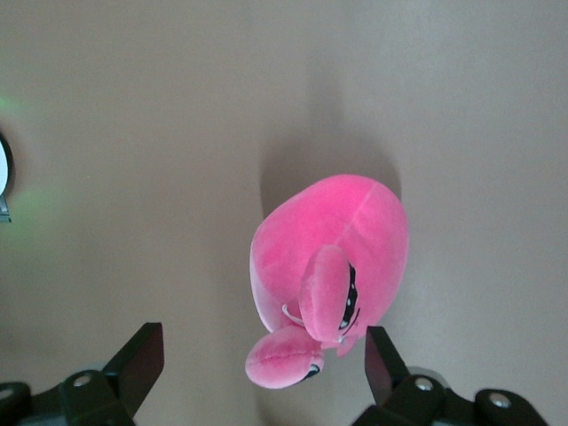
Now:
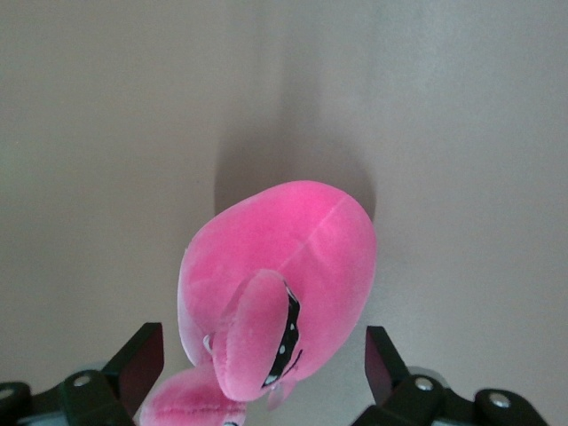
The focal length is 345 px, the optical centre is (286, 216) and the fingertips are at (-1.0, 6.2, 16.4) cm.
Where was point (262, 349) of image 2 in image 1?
[337, 299]
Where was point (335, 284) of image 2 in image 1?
[379, 254]
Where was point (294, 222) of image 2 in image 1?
[338, 208]
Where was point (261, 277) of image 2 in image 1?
[326, 249]
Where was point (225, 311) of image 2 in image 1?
[305, 276]
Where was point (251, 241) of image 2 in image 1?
[307, 228]
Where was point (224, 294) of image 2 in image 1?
[294, 270]
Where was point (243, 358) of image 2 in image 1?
[325, 306]
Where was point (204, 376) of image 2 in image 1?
[289, 333]
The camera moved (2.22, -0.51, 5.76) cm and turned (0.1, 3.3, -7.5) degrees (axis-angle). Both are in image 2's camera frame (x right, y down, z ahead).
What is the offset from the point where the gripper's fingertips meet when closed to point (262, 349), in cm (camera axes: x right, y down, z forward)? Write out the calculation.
In image 1: (337, 299)
Lens distortion: small
With the camera's turn undone = (337, 299) rotated by (-0.1, -3.3, 7.5) degrees = (306, 304)
Parallax in y = 304 - 349 = -45 px
Pixels from centre = 304 - 216 = 88 px
Depth = (focal length × move down - pixels from centre × move ahead) / parallax = (345 × (-0.51) - 88 × 5.76) / (-45) = (-175.95 - 506.88) / (-45) = -682.83 / (-45) = 15.2 cm
Right of the camera = (x - centre x) × depth / focal length = (262 - 286) × 15.2 / 345 = -1.1 cm
Down from the camera = (y - centre y) × depth / focal length = (349 - 216) × 15.2 / 345 = 5.9 cm
From the fingertips = (right, down, depth) - fingertips = (-1.1, 5.9, 15.2) - (-1.0, 6.2, 16.4) = (-0.1, -0.3, -1.2) cm
Between the fingers? yes
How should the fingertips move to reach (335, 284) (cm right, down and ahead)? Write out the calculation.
In image 1: (379, 254)
Lens distortion: small
With the camera's turn undone = (379, 254) rotated by (-0.1, -3.3, 7.5) degrees = (352, 264)
Parallax in y = 264 - 284 = -20 px
Pixels from centre = 264 - 216 = 48 px
Depth = (focal length × move down - pixels from centre × move ahead) / parallax = (345 × (-0.51) - 48 × 5.76) / (-20) = (-175.95 - 276.48) / (-20) = -452.43 / (-20) = 22.6 cm
Right of the camera = (x - centre x) × depth / focal length = (335 - 286) × 22.6 / 345 = 3.2 cm
Down from the camera = (y - centre y) × depth / focal length = (284 - 216) × 22.6 / 345 = 4.5 cm
From the fingertips = (right, down, depth) - fingertips = (3.2, 4.5, 22.6) - (-1.0, 6.2, 16.4) = (4.2, -1.7, 6.2) cm
Between the fingers? no
